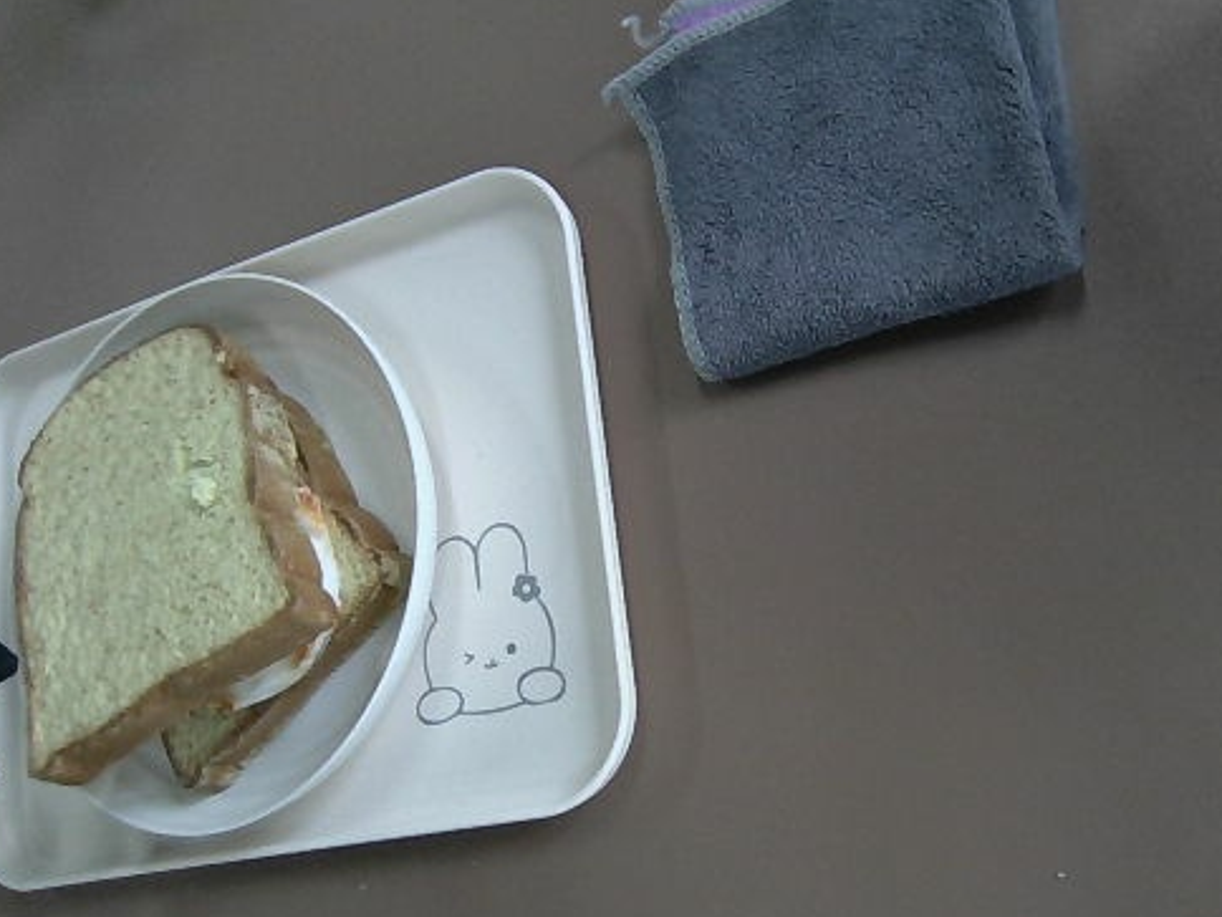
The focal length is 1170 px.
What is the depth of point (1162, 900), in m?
0.306
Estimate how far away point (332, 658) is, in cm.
40.2
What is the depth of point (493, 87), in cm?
42.7
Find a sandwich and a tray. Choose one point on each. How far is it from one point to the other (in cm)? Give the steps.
Sandwich: pixel (205, 569), depth ≈ 37.7 cm
Tray: pixel (463, 274), depth ≈ 42.2 cm
Difference in the image plane ≈ 12.7 cm
Depth difference = 42.2 − 37.7 = 4.5 cm
Total distance = √(difference in the image plane² + depth difference²) = √(12.7² + 4.5²) = 13.5 cm
